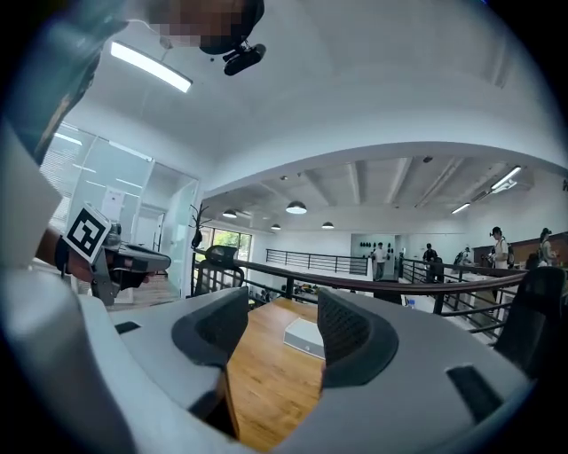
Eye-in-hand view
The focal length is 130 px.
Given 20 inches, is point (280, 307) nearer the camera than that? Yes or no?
no
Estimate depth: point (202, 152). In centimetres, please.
238.6 centimetres
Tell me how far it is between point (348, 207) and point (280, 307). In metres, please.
5.913 metres
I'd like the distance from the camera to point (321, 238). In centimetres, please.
647.7 centimetres
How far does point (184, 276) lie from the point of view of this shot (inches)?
79.6 inches
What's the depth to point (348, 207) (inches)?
228.2 inches
